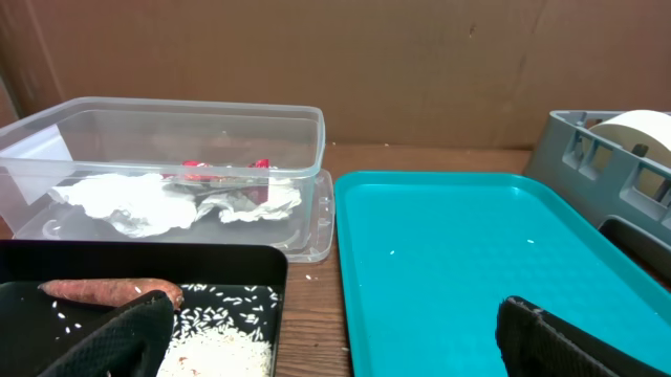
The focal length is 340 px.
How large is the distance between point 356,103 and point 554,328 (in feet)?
1.773

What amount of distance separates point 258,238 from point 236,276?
0.167 ft

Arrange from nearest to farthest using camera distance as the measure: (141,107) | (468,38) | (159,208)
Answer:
(159,208) → (141,107) → (468,38)

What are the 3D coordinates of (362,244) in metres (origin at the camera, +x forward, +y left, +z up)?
(0.369, -0.028, -0.059)

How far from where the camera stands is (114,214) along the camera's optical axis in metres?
0.328

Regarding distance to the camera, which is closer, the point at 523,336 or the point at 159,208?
the point at 523,336

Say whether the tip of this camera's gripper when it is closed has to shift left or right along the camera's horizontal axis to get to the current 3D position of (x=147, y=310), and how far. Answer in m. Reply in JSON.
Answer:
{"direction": "left", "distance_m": 0.046}

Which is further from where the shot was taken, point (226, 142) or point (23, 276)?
point (226, 142)

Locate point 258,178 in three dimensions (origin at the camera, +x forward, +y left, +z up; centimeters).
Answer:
(28.9, 6.6, 0.9)

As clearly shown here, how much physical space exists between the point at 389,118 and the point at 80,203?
459 mm

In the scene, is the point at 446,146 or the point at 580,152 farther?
the point at 446,146

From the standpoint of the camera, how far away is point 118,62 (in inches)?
21.26

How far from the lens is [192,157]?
465mm

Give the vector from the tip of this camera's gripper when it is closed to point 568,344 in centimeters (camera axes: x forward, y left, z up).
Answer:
(-2.7, -4.8, 0.2)

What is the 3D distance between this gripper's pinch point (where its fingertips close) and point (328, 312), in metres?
0.214

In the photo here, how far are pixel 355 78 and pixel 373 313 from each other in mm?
396

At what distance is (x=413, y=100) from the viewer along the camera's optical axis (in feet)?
1.912

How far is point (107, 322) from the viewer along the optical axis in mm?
71

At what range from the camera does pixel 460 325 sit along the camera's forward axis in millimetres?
287

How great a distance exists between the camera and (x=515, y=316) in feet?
0.287

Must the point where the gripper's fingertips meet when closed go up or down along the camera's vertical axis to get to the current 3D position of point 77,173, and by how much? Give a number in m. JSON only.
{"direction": "up", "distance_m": 0.048}

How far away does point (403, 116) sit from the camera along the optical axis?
599 mm

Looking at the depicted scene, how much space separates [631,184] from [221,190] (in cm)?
44.5

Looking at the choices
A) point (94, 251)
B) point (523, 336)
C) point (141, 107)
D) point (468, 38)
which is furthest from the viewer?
point (468, 38)

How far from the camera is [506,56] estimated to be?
547 mm

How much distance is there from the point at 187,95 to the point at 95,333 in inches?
22.65

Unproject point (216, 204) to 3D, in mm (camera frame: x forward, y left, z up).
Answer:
(323, 114, -14)
